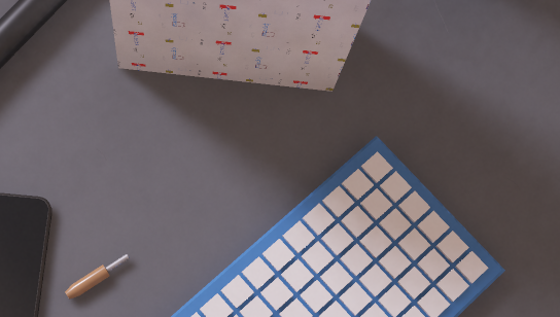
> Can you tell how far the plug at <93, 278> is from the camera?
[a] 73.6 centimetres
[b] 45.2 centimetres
[a]
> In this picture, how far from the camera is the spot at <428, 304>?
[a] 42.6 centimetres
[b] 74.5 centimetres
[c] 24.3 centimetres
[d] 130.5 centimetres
[b]
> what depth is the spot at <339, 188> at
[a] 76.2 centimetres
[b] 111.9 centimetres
[a]
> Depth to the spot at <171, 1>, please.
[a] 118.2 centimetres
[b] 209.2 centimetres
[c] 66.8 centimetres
[c]
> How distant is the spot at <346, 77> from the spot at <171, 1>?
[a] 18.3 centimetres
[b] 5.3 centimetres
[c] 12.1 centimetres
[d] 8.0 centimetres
[a]
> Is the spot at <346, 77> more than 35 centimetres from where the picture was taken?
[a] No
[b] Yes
[b]
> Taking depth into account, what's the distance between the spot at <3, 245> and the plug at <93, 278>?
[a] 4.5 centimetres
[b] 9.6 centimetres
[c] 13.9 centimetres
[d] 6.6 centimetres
[d]
